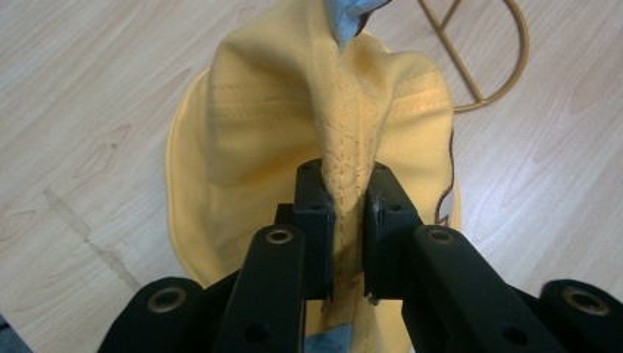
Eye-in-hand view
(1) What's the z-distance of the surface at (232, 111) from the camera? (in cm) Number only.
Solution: 13.7
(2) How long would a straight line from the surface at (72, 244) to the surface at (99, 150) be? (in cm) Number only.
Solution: 7.8
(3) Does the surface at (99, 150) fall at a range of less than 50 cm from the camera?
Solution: Yep
